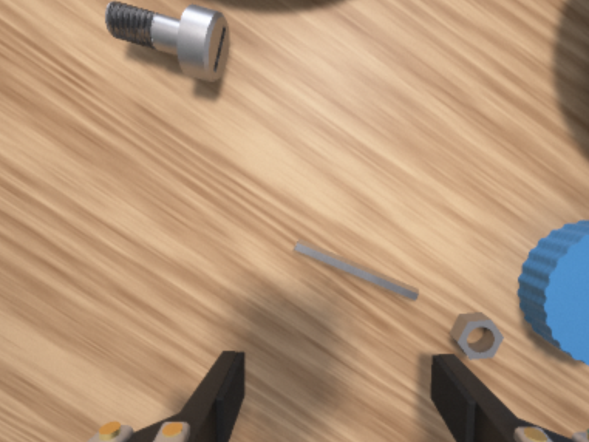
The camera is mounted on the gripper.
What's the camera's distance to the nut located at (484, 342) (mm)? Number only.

133

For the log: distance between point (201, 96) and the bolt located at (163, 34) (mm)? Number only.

24

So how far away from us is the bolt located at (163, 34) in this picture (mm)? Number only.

115

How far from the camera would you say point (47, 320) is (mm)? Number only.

148

